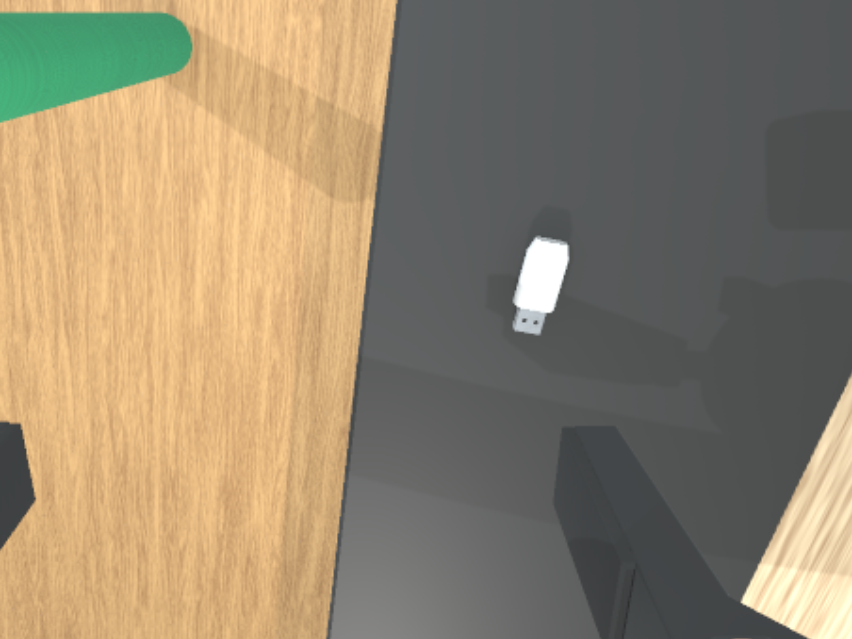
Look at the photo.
What's the left/right, up/down, in/out move that gets the jaws onto the point at (x=770, y=509)? Report lengths in inches. 8.3 inches right; 6.6 inches down; 7.5 inches forward
Follow the gripper's pointing line: does it get within 2 inches of the USB stick located at (x=540, y=283)? No
Approach-axis distance from fingertips to the USB stick located at (x=540, y=283), please. Report lengths in inches. 7.3 inches
